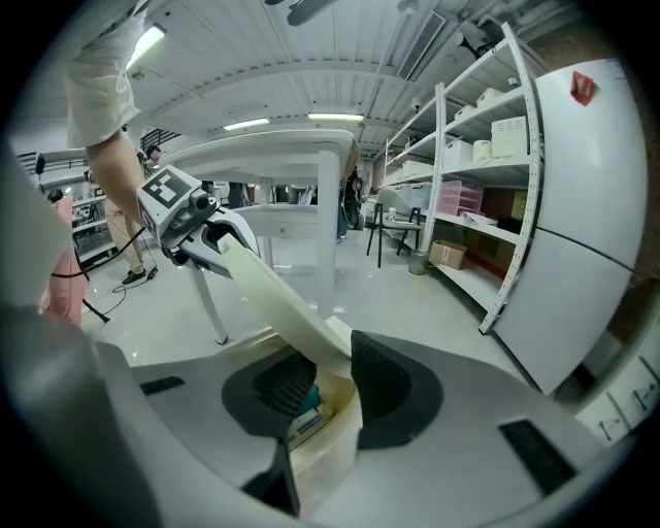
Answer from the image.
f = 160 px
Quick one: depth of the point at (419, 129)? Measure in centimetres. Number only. 176
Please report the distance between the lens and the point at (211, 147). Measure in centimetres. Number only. 28
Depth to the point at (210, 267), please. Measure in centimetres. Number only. 18
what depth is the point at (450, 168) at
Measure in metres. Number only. 1.05
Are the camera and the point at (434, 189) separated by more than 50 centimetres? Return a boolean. true
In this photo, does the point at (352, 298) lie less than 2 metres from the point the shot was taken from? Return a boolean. true
